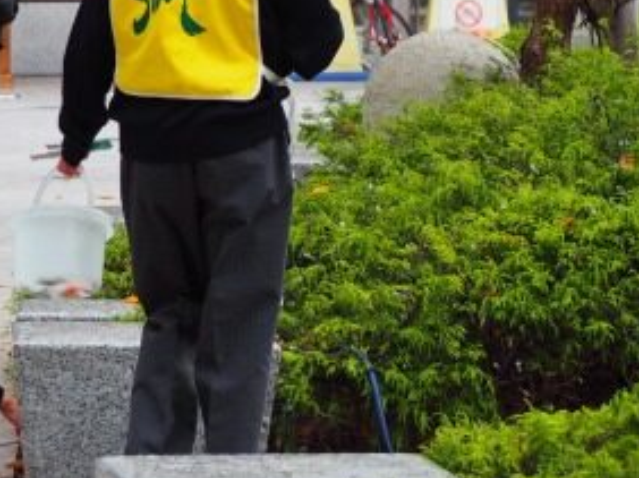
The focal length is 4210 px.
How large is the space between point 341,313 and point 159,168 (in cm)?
272

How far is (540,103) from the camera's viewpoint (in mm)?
17357

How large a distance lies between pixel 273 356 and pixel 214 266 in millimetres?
622

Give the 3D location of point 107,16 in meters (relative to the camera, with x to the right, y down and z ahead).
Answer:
(-0.49, -0.52, 9.76)

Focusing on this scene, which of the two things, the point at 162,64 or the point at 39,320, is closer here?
the point at 162,64

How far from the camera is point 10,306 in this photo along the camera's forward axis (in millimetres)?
13702

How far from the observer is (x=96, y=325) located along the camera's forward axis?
11.6m

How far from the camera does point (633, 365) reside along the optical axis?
501 inches

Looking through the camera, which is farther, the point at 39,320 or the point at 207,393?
the point at 39,320

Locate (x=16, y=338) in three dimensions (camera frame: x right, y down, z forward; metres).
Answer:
(-0.81, 0.27, 11.31)

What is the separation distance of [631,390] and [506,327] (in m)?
1.17

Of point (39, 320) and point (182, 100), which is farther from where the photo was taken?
point (39, 320)

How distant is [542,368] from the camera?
12567 mm

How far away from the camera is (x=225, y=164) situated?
9637 mm

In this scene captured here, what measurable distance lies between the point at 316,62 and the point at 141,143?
1.59ft

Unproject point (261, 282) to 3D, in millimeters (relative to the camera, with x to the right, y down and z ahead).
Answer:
(-134, 100, 9772)

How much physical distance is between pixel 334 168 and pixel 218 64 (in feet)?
25.2

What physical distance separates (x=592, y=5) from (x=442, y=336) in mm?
9227

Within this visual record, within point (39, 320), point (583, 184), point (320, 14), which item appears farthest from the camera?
point (583, 184)

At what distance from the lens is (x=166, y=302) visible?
394 inches

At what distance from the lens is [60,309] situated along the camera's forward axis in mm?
12203

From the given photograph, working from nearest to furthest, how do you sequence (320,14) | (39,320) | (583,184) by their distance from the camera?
1. (320,14)
2. (39,320)
3. (583,184)

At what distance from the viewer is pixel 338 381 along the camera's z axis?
11922mm
